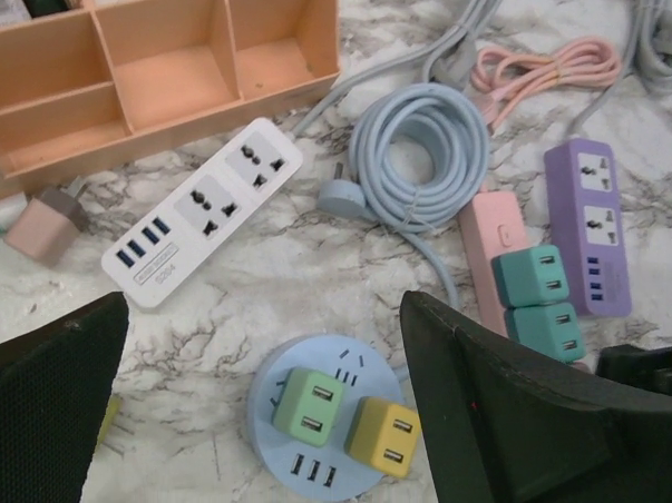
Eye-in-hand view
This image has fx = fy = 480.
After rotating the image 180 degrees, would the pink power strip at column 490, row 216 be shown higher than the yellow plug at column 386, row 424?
no
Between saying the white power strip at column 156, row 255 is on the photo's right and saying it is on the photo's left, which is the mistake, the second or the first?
the first
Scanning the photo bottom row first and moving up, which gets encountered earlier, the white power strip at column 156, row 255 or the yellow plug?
the yellow plug
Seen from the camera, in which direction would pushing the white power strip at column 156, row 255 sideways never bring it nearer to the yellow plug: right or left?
left
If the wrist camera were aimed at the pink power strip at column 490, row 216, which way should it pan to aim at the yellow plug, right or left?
left
